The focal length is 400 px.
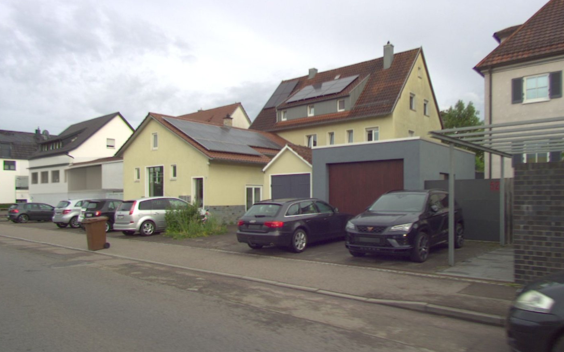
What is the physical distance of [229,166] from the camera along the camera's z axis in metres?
22.3

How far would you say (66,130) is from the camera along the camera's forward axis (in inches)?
2313

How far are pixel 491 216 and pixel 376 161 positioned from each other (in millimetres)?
4178

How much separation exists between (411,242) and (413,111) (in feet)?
72.0

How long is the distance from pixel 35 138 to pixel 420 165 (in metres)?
69.5

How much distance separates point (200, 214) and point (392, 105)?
15.2 metres

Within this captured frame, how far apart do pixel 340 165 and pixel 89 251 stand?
9.19m

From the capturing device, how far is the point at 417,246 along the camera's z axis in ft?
28.1

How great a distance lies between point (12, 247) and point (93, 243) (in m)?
2.84

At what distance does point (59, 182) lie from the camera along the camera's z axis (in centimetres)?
3553

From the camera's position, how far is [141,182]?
83.9 ft

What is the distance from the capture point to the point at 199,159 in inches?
856

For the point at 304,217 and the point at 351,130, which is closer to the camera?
the point at 304,217

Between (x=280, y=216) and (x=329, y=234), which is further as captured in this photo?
(x=329, y=234)

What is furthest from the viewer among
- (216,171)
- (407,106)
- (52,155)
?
(52,155)

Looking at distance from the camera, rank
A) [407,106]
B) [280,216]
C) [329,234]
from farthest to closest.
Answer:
[407,106]
[329,234]
[280,216]

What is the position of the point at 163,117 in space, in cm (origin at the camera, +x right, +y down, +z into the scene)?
(-694, -335, 2401)

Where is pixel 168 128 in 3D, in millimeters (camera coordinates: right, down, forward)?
(-6567, -2673, 23744)

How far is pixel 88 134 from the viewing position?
4924cm

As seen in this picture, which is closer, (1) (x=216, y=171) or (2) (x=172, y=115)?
(1) (x=216, y=171)

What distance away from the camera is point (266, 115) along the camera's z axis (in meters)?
34.6

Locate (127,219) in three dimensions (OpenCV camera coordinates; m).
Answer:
(-6.11, 1.67, 16.12)

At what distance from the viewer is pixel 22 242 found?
1573cm
